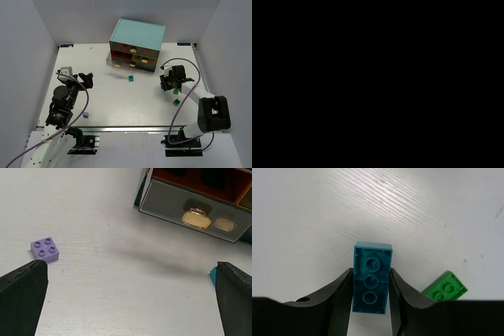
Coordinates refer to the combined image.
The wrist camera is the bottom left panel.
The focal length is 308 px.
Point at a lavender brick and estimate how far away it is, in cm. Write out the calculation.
Pixel: (45, 248)
Endpoints: (32, 255), (57, 247)
Size in the image = √((57 - 32)² + (255 - 247)²) = 26 px
True size ≈ 3.7 cm
Distance from the camera = focal length · true size / size in the image = 308 · 3.7 / 26 = 43.8 cm
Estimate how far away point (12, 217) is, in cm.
48.8
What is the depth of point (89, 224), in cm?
52.2
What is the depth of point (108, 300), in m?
0.45
